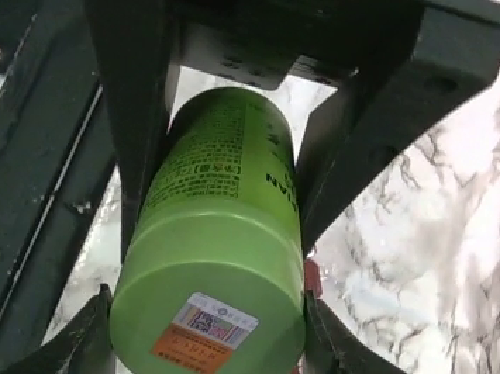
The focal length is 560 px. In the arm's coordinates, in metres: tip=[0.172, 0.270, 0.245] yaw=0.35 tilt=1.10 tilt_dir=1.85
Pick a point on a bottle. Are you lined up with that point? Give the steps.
Bottle: pixel (209, 301)
Going straight down, the gripper lands at: (213, 314)
Offset right in the image ≈ -0.004 m
Offset up in the image ≈ 0.001 m
Image right, in the arm's axes = (cos(yaw), sin(yaw)) = (cos(0.35), sin(0.35)) = (0.939, 0.343)
Image up, in the arm's axes = (-sin(yaw), cos(yaw)) = (-0.343, 0.939)
Move = offset right × image right + offset up × image up = -0.004 × (0.939, 0.343) + 0.001 × (-0.343, 0.939) = (-0.004, 0.000) m
Goal = tip + move = (0.172, 0.270) + (-0.004, 0.000) = (0.168, 0.270) m
Length of the move = √((-0.004)² + 0.000²) = 0.004 m
Lined up (within 0.02 m)? 0.004 < 0.02, so yes
